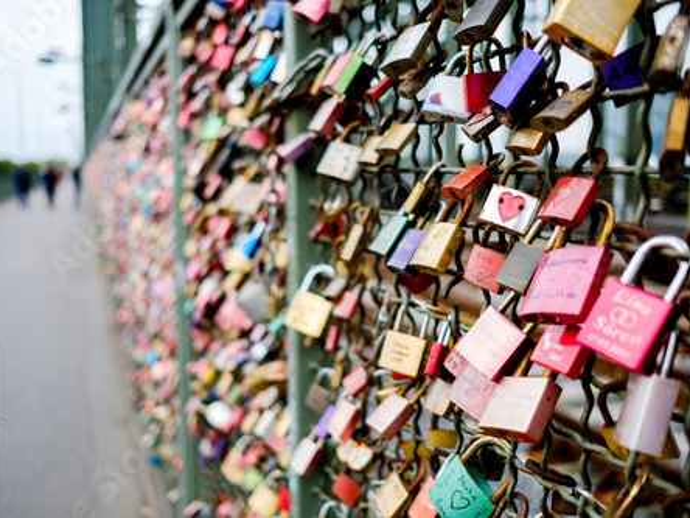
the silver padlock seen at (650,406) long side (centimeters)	6
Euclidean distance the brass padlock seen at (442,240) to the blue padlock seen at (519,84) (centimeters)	12
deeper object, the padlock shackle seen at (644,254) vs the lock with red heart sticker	lock with red heart sticker
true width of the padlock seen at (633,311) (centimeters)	3
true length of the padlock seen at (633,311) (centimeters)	6
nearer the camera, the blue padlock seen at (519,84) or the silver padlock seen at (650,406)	silver padlock
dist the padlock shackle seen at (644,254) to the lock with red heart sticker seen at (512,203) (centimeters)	10
